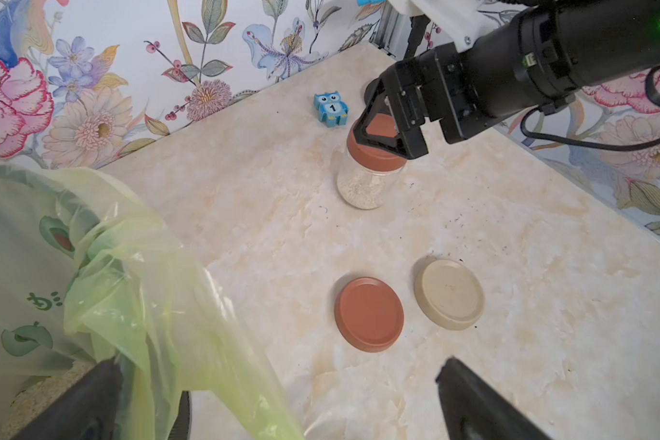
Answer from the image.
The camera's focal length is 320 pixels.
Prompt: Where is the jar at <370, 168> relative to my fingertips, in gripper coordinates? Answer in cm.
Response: 11.6 centimeters to the right, 7.2 centimeters down, 32.8 centimeters forward.

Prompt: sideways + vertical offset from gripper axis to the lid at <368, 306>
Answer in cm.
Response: 10.7 centimeters to the right, 20.7 centimeters down.

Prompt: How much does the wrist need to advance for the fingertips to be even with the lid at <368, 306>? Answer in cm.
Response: 23.7 centimeters.

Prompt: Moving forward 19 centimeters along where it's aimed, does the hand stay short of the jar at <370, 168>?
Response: Yes.

